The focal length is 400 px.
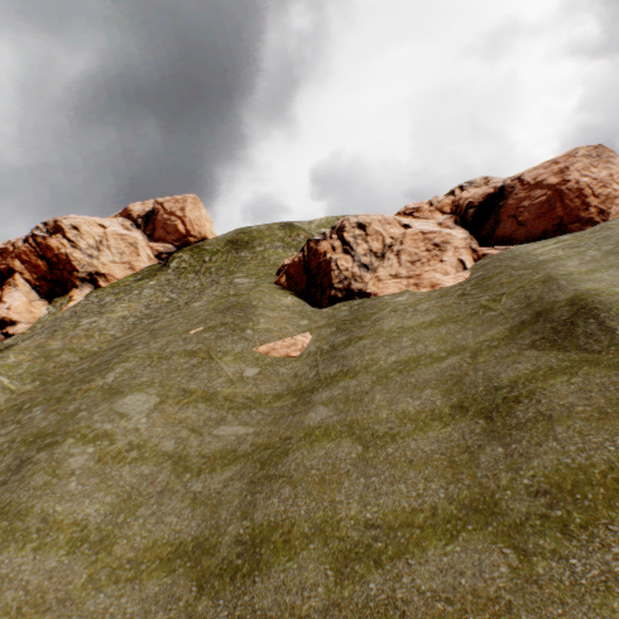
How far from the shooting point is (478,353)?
40.0 ft

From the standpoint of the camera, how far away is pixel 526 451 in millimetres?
7602

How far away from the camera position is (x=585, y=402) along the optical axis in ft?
25.9

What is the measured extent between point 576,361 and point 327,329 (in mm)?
12733

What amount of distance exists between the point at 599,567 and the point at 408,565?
270 cm

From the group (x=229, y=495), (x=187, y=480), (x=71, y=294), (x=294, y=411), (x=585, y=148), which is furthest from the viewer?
(x=71, y=294)

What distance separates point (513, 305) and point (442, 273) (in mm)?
8083

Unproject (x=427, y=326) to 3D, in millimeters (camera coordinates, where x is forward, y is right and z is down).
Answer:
(16101, 4779, 652)

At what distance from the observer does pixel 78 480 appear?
42.4ft

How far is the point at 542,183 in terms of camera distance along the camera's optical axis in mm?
23518

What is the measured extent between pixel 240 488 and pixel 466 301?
11.5 metres

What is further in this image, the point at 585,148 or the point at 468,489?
the point at 585,148

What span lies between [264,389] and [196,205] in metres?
47.0

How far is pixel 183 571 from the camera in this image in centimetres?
898

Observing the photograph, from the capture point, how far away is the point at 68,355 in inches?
1128

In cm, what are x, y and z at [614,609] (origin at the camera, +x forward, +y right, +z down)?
(489, 367, 359)

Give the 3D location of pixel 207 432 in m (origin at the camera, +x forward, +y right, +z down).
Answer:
(14.61, -3.52, 4.26)

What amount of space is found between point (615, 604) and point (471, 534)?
2070mm

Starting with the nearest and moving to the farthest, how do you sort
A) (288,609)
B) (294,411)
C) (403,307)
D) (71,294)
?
(288,609) → (294,411) → (403,307) → (71,294)

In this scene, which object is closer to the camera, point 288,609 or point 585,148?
point 288,609

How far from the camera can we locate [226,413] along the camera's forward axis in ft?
51.0

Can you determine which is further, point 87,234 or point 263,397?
point 87,234

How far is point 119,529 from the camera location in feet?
35.9
